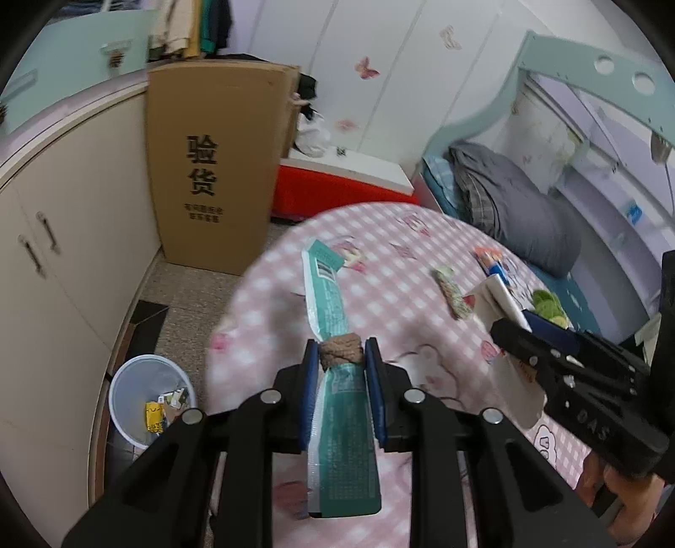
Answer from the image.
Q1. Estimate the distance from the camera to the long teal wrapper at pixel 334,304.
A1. ~14.2 cm

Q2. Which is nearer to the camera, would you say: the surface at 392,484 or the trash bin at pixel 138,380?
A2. the surface at 392,484

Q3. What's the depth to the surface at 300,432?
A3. ~6.6 cm

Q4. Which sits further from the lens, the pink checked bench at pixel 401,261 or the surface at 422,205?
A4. the surface at 422,205

